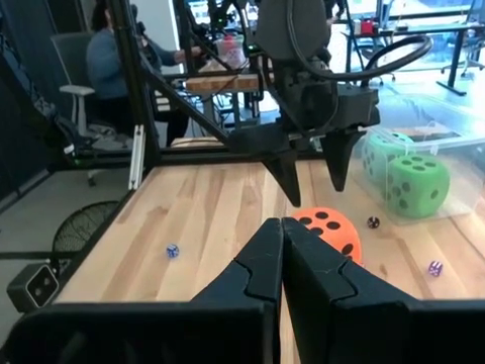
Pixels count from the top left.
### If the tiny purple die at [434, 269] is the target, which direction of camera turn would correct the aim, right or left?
right

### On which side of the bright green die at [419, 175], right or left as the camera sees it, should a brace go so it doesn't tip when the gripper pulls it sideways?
left

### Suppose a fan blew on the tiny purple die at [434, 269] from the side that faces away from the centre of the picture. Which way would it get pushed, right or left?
left

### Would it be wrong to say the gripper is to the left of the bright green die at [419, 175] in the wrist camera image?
no

